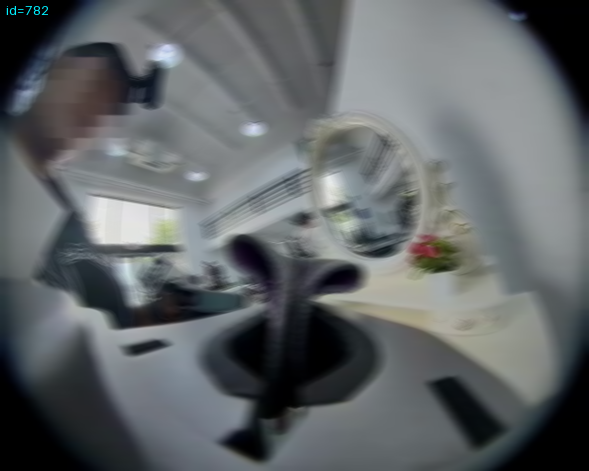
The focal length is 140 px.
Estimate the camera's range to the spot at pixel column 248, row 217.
Roughly 504 cm.
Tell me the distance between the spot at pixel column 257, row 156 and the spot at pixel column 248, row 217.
~238 cm
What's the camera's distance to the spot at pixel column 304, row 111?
About 420 cm.
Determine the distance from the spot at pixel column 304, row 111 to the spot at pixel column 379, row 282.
Around 602 cm, point to point.
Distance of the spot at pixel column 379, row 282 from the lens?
Looks like 47 cm.
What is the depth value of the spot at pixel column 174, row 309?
Approximately 16 cm.
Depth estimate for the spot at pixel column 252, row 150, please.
Close to 490 cm.
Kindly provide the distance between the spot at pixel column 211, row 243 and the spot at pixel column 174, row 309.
My estimate is 639 cm.
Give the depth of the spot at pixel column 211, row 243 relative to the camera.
About 556 cm.
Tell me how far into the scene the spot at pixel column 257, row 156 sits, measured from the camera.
About 485 cm.
